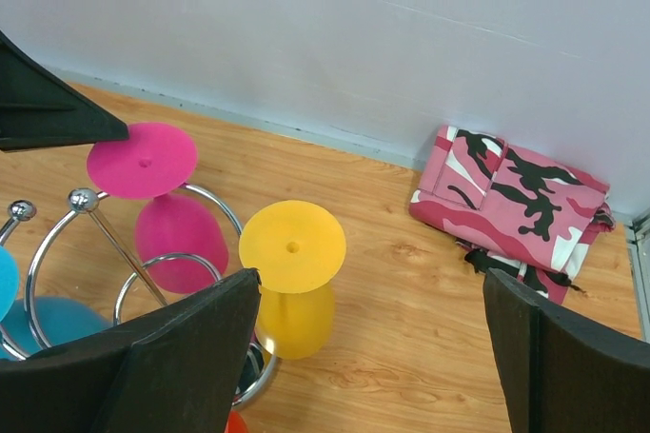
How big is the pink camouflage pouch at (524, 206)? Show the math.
Physical span ≈ 26.3 cm
Endpoints: (426, 167), (596, 236)
Apparent span = sqrt((596 - 426)^2 + (236 - 167)^2) = 183 px
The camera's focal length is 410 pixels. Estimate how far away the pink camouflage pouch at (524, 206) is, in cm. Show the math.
Distance = focal length * physical span / apparent span = 410 * 26.3 / 183 = 58.9 cm
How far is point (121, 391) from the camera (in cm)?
7.3
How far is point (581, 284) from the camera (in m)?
0.612
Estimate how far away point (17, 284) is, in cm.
22.9
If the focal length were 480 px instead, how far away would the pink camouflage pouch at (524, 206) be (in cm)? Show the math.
Distance = focal length * physical span / apparent span = 480 * 26.3 / 183 = 69.0 cm
